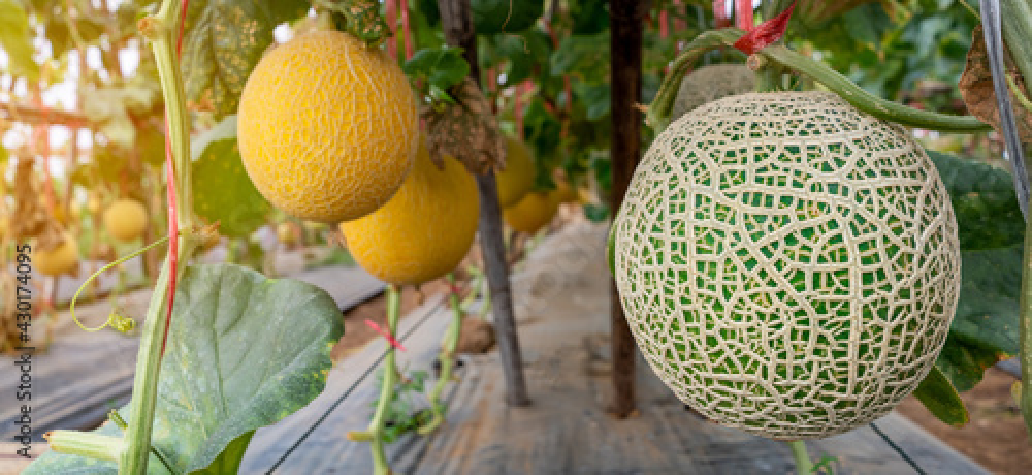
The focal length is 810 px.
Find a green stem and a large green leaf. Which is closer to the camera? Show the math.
Green stem: at (808, 71), depth ≈ 38.0 cm
Large green leaf: at (979, 281), depth ≈ 48.3 cm
Comparison: 38.0 < 48.3
Closer: green stem
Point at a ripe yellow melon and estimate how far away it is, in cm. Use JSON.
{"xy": [327, 127], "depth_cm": 48.9}
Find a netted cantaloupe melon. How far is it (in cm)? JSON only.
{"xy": [789, 263], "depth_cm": 35.3}
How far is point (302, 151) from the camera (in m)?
0.48
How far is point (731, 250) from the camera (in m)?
0.36
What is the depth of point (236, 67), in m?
0.57
